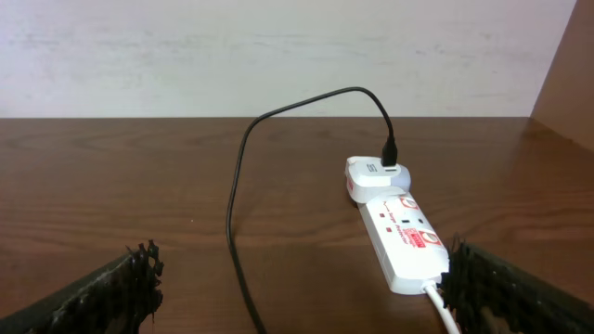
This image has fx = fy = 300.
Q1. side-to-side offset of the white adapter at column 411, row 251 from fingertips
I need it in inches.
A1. 4.3 inches to the right

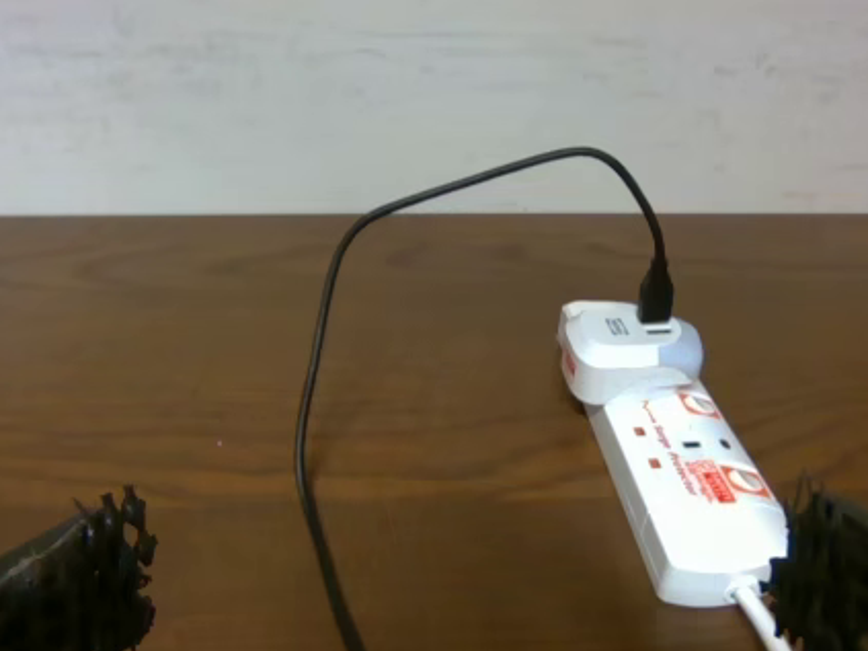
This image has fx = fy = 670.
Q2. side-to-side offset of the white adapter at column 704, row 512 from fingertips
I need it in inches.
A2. 4.3 inches to the right

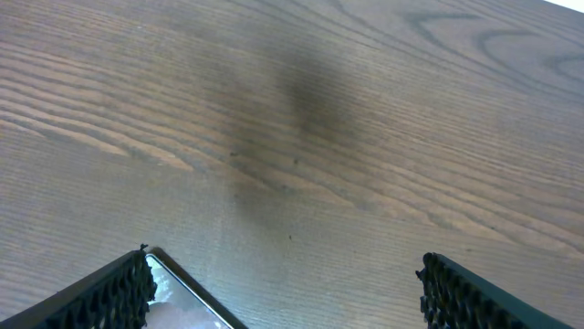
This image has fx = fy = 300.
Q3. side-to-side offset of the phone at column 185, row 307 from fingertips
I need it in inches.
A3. 3.6 inches to the left

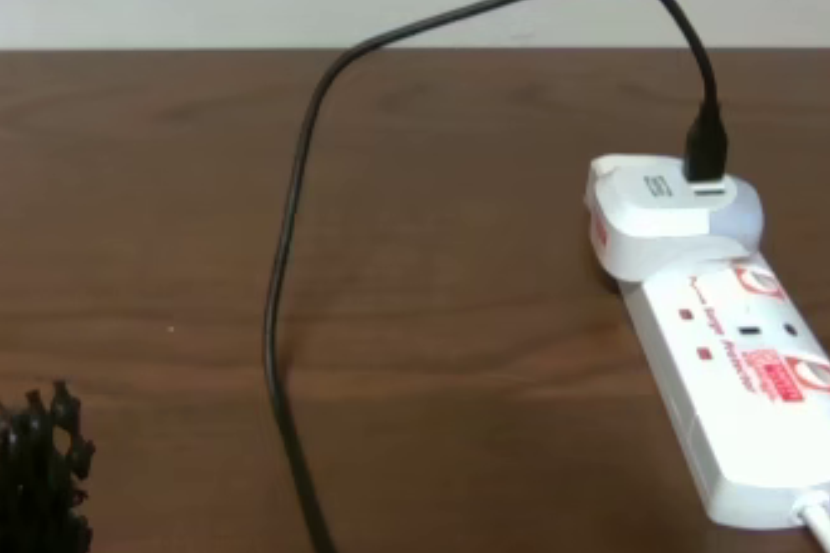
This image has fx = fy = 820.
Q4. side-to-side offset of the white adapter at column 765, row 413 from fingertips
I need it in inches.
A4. 4.3 inches to the right

